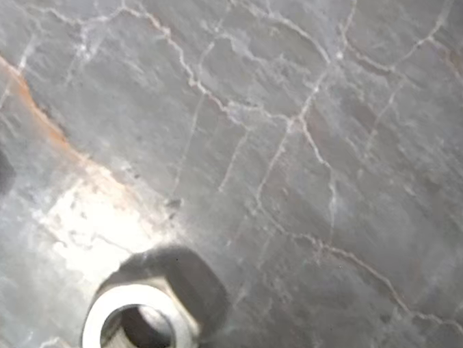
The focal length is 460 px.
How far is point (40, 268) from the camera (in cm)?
9.6
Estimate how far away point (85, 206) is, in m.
0.094
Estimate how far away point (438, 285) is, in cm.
9.2
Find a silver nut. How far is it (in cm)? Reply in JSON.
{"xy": [148, 312], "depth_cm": 9.5}
